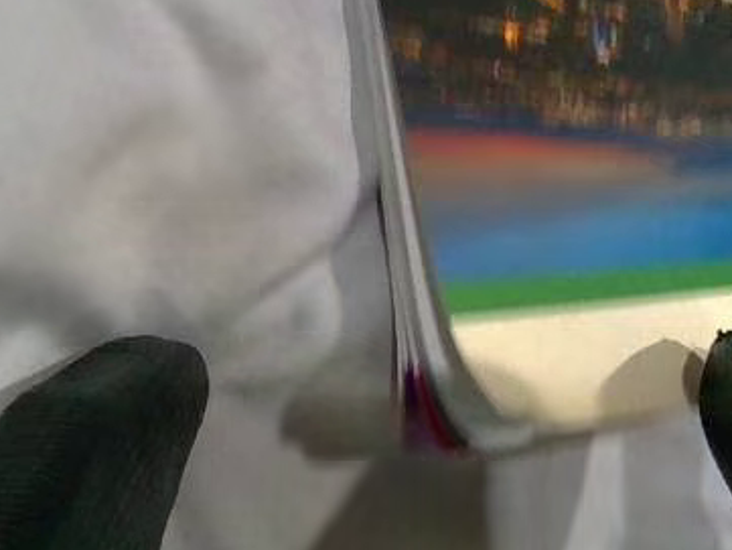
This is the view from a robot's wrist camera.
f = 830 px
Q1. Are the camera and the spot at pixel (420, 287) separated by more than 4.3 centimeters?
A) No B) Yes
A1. B

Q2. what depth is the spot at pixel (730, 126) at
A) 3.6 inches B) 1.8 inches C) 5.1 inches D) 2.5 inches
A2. C

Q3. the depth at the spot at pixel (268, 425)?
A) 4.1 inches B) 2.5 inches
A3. A

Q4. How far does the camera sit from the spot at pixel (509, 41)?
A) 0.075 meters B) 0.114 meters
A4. B

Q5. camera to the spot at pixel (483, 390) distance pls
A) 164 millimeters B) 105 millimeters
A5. B

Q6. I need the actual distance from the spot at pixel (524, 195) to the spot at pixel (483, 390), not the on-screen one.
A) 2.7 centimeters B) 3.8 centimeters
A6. A

